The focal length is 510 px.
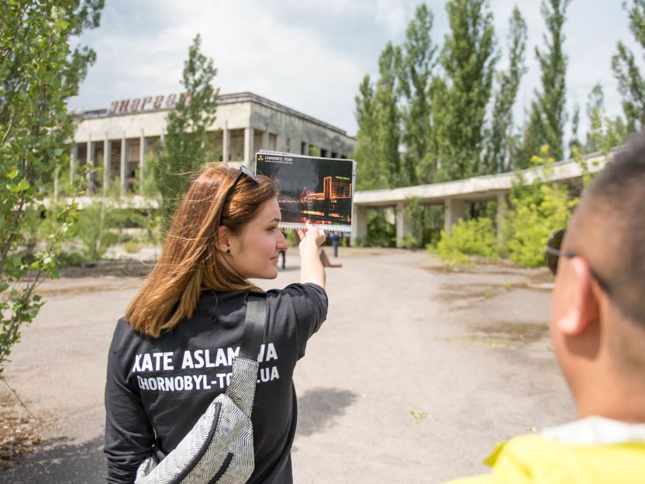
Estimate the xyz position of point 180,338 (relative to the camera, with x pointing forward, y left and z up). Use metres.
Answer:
(1.61, 0.45, -0.31)

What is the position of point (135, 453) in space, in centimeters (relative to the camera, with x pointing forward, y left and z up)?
(166, 61, -69)

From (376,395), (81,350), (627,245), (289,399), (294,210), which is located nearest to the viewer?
(627,245)

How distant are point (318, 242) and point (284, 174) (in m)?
0.35

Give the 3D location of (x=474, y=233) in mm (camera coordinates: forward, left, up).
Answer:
(25257, -7539, 441)

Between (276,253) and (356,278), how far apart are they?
1551cm

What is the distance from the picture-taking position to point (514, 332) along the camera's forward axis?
9.28 m

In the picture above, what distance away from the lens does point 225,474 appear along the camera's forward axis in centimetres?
151

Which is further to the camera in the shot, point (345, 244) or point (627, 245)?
point (345, 244)

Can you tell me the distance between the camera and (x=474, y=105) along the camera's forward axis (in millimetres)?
33780

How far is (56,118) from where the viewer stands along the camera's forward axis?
3864mm

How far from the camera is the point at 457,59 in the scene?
33958 mm

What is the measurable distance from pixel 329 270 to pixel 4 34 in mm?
15676

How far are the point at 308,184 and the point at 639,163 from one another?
160 cm

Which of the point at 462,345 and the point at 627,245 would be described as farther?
the point at 462,345

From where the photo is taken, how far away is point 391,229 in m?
45.0

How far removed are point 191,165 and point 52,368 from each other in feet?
18.5

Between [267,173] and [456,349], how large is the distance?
6546 millimetres

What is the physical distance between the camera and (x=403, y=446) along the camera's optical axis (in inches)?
179

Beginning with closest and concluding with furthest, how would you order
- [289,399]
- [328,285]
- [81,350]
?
[289,399] < [81,350] < [328,285]

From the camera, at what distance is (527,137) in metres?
35.7

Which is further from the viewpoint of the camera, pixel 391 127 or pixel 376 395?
pixel 391 127

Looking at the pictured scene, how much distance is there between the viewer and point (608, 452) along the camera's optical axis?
69 centimetres
